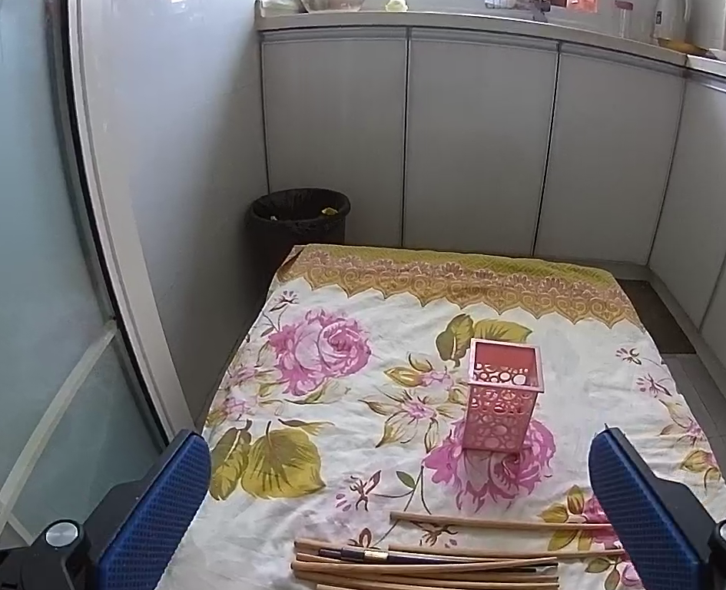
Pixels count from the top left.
As far as I can tell, pixel 461,383 is 59.4 cm from the camera.
Pixel 228,18 has a depth from the camera of 93.5 cm.
The z-distance from the camera to pixel 455,209 is 134.3 cm.
As the crow flies, pixel 461,383 to pixel 605,416 is 19.2 cm.
The distance between the camera and pixel 571,160 comes out to 122.0 cm.
